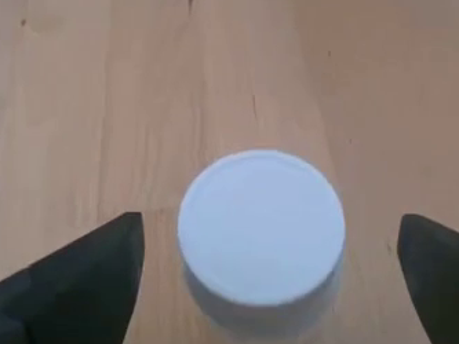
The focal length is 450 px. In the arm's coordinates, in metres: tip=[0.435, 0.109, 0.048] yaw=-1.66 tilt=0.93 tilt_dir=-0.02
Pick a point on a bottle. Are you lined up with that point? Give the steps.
Bottle: at (262, 249)
Going straight down, the gripper lands at: (274, 243)
Offset right in the picture: about -0.002 m
Offset up in the picture: about -0.008 m
Picture right, in the arm's axes = (cos(yaw), sin(yaw)) = (cos(-1.66), sin(-1.66)) = (-0.089, -0.996)
Picture up, in the arm's axes = (-sin(yaw), cos(yaw)) = (0.996, -0.089)
Move = offset right * picture right + offset up * picture up = -0.002 * (-0.089, -0.996) + (-0.008) * (0.996, -0.089) = (-0.008, 0.003) m
Goal = tip + move = (0.435, 0.109) + (-0.008, 0.003) = (0.427, 0.112) m
Distance to move = sqrt((-0.008)^2 + 0.003^2) = 0.009 m
Lined up (within 0.02 m)? 0.009 < 0.02, so yes
